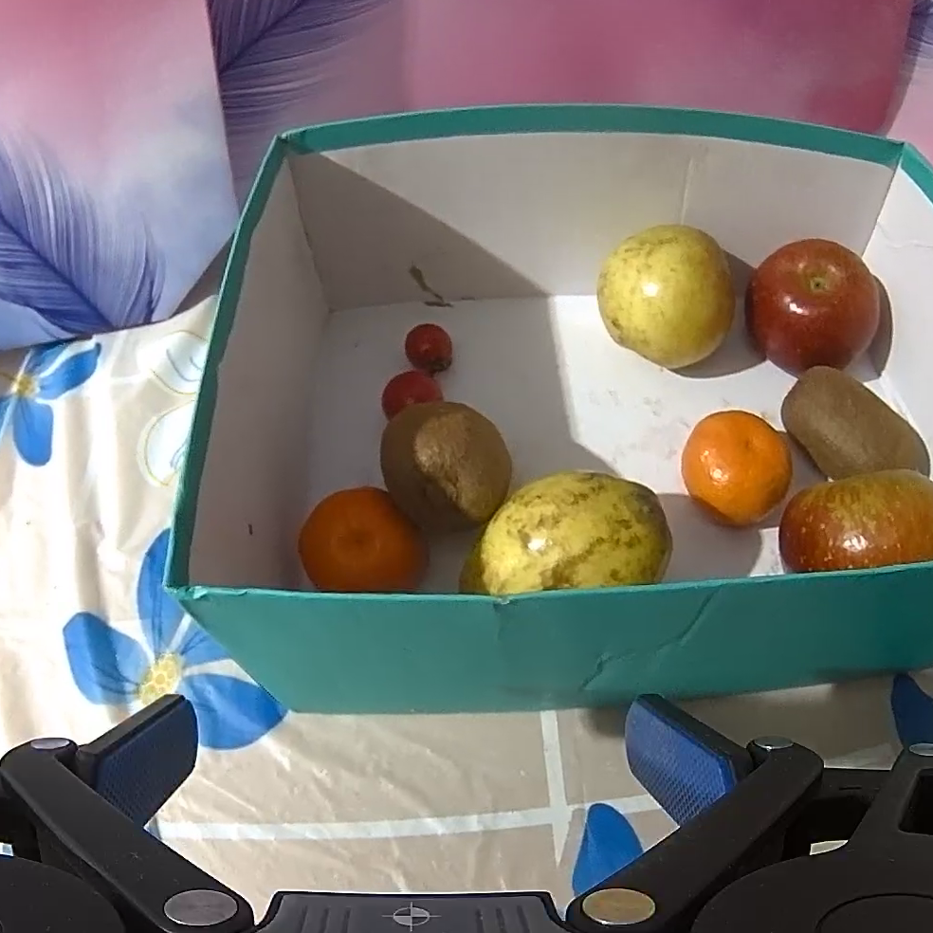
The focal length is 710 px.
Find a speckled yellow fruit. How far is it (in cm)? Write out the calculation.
Position in the image: (567, 531)
Edge pixels: (478, 538), (666, 522)
Apparent span = √((666 − 478)² + (538 − 522)²) = 189 px
Physical span ≈ 6.1 cm
Distance from the camera = focal length × physical span ÷ apparent span = 710 × 6.1 ÷ 189 = 22.9 cm
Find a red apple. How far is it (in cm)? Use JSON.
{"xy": [814, 300], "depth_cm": 26.6}
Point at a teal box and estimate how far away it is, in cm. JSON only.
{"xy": [478, 223], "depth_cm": 30.0}
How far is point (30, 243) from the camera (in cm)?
31.5
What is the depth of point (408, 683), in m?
0.208
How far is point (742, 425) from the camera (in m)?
0.248
